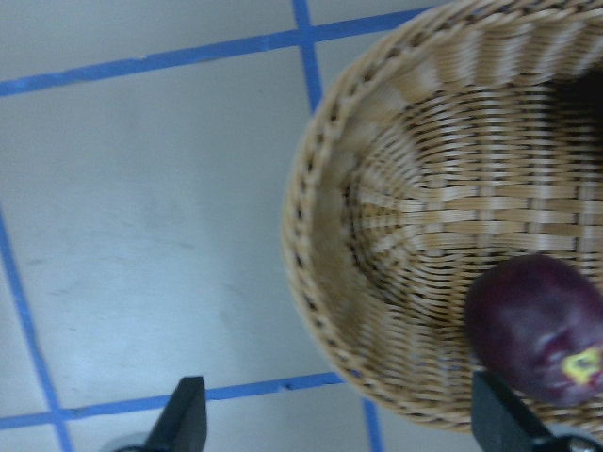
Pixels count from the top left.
Please report the distance between the lens and the surface at (128, 369).

32.9 centimetres

How far into the scene is the surface at (416, 198), counting from the camera?

29.7 centimetres

Is the surface at (174, 105) at less than 20 centimetres from the camera?

no

When you look at this picture and think about how far things are from the camera, which would you say is nearer, the surface at (412, 326) or the surface at (315, 153)?

the surface at (315, 153)

From the camera, how far is the surface at (155, 277)?

31.6 centimetres

